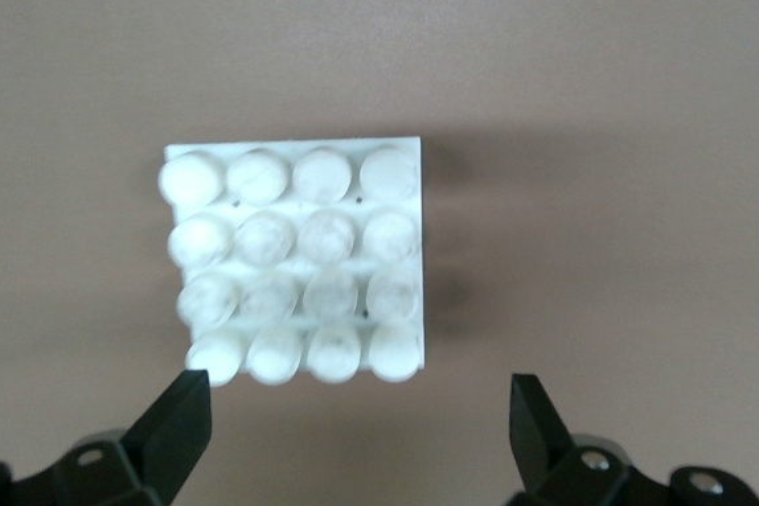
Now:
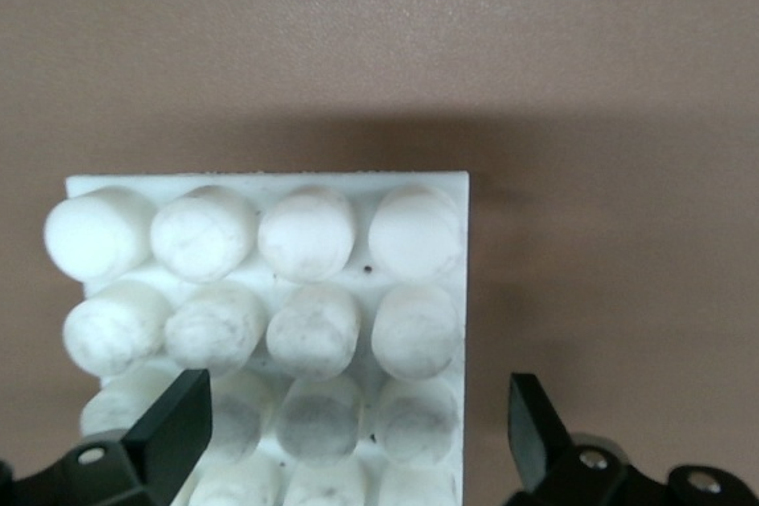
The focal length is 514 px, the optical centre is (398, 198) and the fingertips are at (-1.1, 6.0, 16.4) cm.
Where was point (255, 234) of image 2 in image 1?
[290, 176]
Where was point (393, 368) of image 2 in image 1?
[376, 256]
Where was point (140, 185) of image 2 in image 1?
[214, 149]
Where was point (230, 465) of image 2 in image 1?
[274, 326]
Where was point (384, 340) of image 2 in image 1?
[370, 239]
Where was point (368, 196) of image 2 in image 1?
[358, 153]
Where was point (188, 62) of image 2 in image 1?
[243, 69]
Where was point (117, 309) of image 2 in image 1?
[204, 225]
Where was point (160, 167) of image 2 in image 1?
[226, 138]
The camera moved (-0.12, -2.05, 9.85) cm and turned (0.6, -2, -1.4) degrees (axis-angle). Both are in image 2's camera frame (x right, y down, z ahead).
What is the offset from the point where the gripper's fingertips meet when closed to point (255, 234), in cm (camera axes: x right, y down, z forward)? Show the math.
In image 1: (290, 176)
Lens distortion: small
With the camera's turn undone = (290, 176) rotated by (-0.6, 2, 1.4) degrees = (309, 179)
Shift in y = 179 - 234 = -55 px
Pixels from centre = 179 - 198 = -19 px
Depth = (focal length · move down - pixels from centre · move ahead) / shift = (514 · (-2.05) - (-19) · 9.85) / (-55) = (-1053.7 - (-187.15)) / (-55) = -866.55 / (-55) = 15.8 cm
Right of the camera = (x - centre x) · depth / focal length = (255 - 398) · 15.8 / 514 = -4.4 cm
Down from the camera = (y - centre y) · depth / focal length = (234 - 198) · 15.8 / 514 = 1.1 cm
From the fingertips = (right, down, depth) - fingertips = (-4.4, 1.1, 15.8) - (-1.1, 6.0, 16.4) = (-3.3, -4.9, -0.6) cm
Would closing now pinch that exact spot? no
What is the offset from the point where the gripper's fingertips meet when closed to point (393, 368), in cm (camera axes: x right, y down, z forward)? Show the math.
In image 1: (376, 256)
Lens distortion: small
With the camera's turn undone = (376, 256) rotated by (-0.6, 2, 1.4) degrees = (392, 261)
Shift in y = 261 - 368 = -107 px
Pixels from centre = 261 - 198 = 63 px
Depth = (focal length · move down - pixels from centre · move ahead) / shift = (514 · (-2.05) - 63 · 9.85) / (-107) = (-1053.7 - 620.55) / (-107) = -1674.25 / (-107) = 15.6 cm
Right of the camera = (x - centre x) · depth / focal length = (393 - 398) · 15.6 / 514 = -0.2 cm
Down from the camera = (y - centre y) · depth / focal length = (368 - 198) · 15.6 / 514 = 5.2 cm
From the fingertips = (right, down, depth) - fingertips = (-0.2, 5.2, 15.6) - (-1.1, 6.0, 16.4) = (0.9, -0.8, -0.8) cm
Would closing now pinch that exact spot? yes
